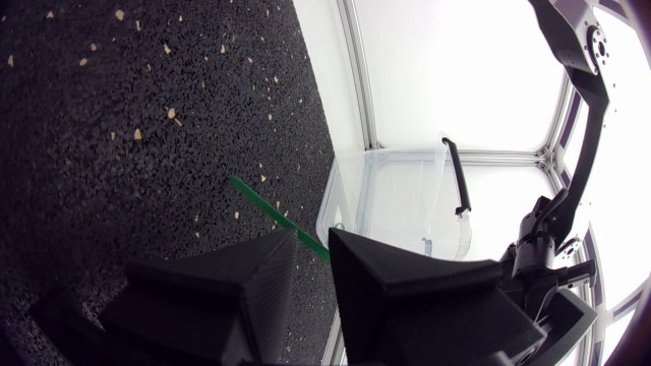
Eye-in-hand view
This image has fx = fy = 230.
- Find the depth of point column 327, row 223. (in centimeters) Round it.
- 32 centimetres.
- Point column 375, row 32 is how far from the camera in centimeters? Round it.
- 53 centimetres.
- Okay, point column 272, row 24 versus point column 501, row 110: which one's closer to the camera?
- Point column 272, row 24.
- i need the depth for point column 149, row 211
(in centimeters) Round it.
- 8 centimetres.
